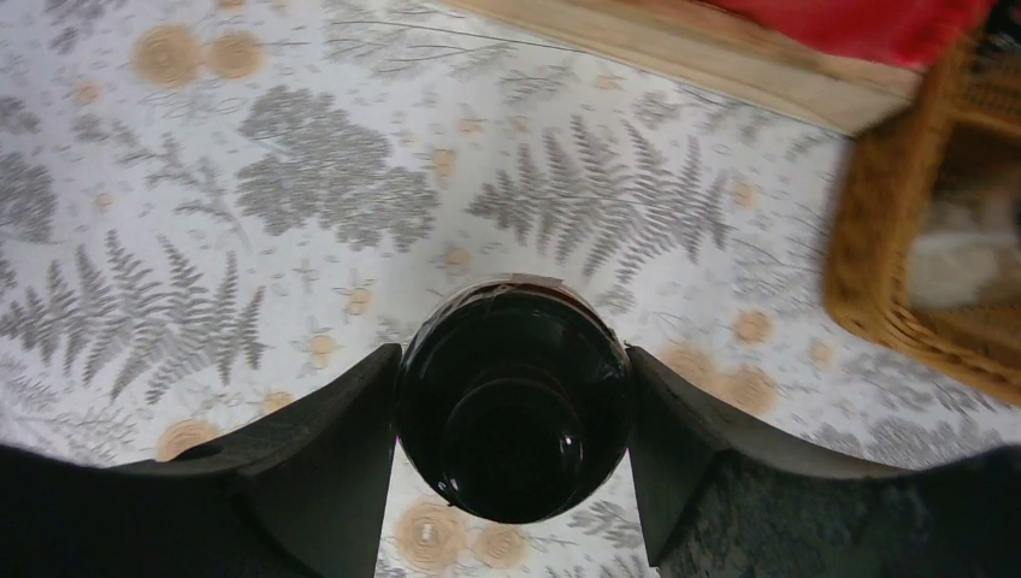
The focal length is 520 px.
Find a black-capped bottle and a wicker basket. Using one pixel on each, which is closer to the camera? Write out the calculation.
Black-capped bottle: pixel (515, 388), depth: about 9.5 cm
Wicker basket: pixel (958, 129), depth: about 26.9 cm
Comparison: 9.5 < 26.9
Answer: black-capped bottle
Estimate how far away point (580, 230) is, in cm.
31.2
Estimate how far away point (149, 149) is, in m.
0.308
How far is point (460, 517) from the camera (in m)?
0.302
